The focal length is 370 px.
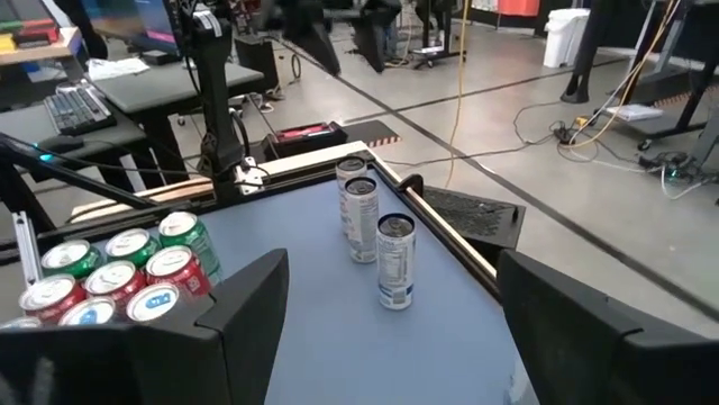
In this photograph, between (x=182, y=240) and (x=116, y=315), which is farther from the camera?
(x=182, y=240)

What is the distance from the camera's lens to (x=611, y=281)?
1706 mm

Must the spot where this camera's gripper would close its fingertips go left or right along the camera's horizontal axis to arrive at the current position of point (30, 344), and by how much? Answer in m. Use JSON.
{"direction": "left", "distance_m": 0.043}

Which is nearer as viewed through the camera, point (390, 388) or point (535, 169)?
point (390, 388)

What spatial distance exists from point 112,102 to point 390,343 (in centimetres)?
120.6

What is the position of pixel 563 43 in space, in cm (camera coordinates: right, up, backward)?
(242.4, 194.9, -439.5)

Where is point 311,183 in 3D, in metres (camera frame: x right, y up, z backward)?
(-0.135, 0.048, -0.918)

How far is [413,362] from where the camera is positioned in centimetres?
51.2

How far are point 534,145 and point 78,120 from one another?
286.4 cm

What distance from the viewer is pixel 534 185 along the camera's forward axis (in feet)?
7.94

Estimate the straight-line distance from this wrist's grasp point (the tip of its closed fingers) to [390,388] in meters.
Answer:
0.44

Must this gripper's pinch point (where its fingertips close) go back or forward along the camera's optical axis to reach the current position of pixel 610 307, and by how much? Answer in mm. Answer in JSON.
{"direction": "back", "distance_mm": 39}

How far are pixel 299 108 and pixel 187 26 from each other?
3271mm

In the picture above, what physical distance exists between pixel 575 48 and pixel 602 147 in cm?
240.0

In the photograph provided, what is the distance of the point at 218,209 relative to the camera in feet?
2.79

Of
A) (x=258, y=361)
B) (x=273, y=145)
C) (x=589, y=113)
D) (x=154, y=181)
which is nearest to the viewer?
(x=258, y=361)

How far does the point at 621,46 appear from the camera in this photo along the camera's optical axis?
4208 millimetres

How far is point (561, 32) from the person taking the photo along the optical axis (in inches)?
169.93

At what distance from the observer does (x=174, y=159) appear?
1.18 metres

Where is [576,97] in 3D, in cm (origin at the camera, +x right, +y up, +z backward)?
(207.8, 103.5, -353.1)

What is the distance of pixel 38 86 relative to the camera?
7.051 ft

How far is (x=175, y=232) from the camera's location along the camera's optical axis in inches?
20.05

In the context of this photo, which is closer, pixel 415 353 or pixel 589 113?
pixel 415 353

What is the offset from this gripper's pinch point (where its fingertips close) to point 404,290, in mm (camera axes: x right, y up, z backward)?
(51, -118, -454)

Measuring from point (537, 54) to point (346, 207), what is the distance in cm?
547.7

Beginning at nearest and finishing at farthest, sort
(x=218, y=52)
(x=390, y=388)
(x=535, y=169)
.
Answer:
(x=390, y=388) < (x=218, y=52) < (x=535, y=169)
